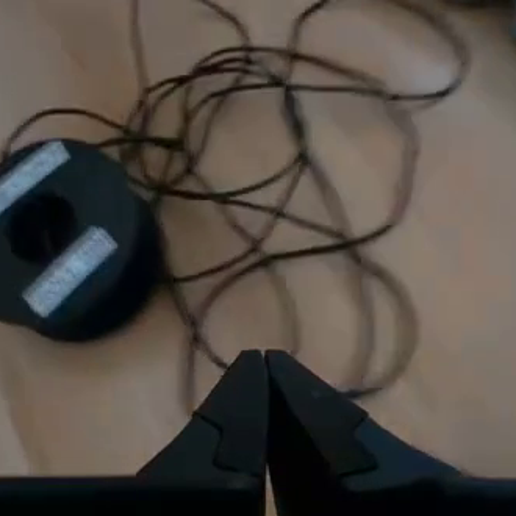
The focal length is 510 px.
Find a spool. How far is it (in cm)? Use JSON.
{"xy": [60, 241], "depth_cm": 17.1}
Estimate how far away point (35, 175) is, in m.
0.177
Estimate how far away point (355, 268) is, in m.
0.195
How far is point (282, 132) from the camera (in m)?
0.225
